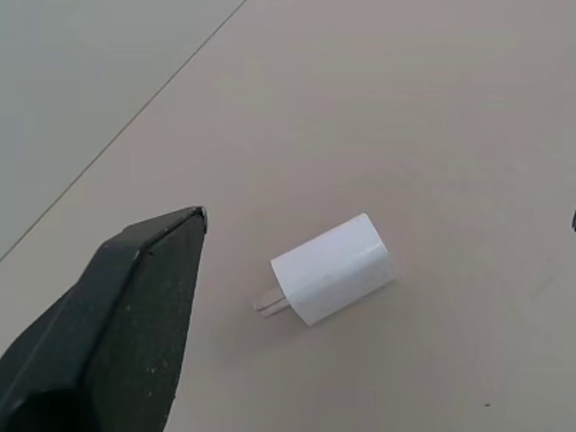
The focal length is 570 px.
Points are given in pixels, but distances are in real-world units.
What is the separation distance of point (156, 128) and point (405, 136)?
0.147 metres

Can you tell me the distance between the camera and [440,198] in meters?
0.253

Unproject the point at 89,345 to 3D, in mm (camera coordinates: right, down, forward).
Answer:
(-21, 14, 63)

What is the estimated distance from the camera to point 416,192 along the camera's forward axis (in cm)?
25.8

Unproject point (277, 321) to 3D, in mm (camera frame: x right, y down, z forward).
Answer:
(-4, 44, 244)

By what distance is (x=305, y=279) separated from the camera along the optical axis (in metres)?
0.215

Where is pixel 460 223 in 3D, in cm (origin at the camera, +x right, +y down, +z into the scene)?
(7.6, 0.3, 24.4)

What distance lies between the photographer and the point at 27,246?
31.6 cm

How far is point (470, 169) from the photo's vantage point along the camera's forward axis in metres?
0.256

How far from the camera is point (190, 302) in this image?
98 mm

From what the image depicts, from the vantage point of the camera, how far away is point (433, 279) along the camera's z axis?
234 mm

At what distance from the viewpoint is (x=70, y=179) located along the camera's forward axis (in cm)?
33.3

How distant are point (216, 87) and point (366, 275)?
0.168 metres

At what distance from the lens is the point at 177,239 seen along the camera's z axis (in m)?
0.090
